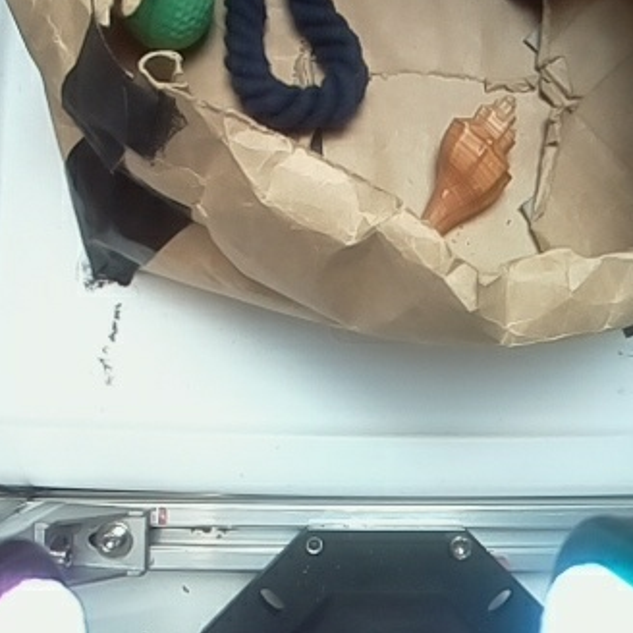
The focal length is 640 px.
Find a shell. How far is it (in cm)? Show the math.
Pixel: (473, 165)
Edges: (459, 224), (488, 104)
Size in the image = sqrt((488 - 459)^2 + (224 - 104)^2) = 123 px
True size: about 5.2 cm
Distance from the camera = focal length * true size / size in the image = 640 * 5.2 / 123 = 27.1 cm
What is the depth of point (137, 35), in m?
0.268
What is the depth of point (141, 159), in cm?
17.8
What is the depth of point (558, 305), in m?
0.173
